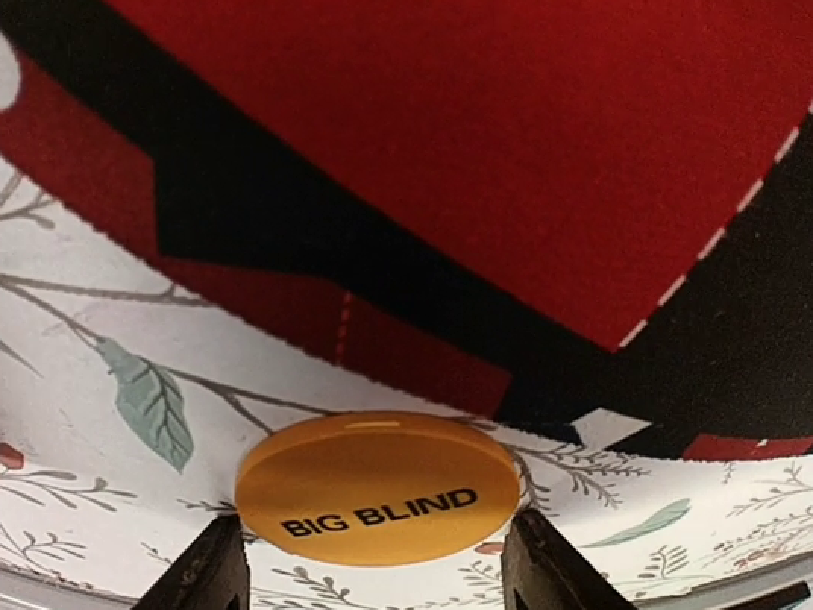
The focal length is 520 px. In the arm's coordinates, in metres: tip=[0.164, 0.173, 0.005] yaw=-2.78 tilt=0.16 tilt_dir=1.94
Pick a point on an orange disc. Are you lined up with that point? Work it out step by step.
Orange disc: pixel (363, 489)
Spot straight below the gripper: (374, 539)
Error right in the picture: about -0.002 m
Error up in the picture: about 0.023 m
Picture right, in the arm's axes = (cos(yaw), sin(yaw)) = (cos(-2.78), sin(-2.78)) = (-0.935, -0.354)
Picture up, in the arm's axes = (-sin(yaw), cos(yaw)) = (0.354, -0.935)
Move = error right * picture right + error up * picture up = -0.002 * (-0.935, -0.354) + 0.023 * (0.354, -0.935) = (0.010, -0.021) m
Target = tip + move = (0.164, 0.173) + (0.010, -0.021) = (0.174, 0.152) m
Distance to move = sqrt(0.010^2 + (-0.021)^2) = 0.023 m
Lined up (within 0.02 m)? 0.023 >= 0.02, so no
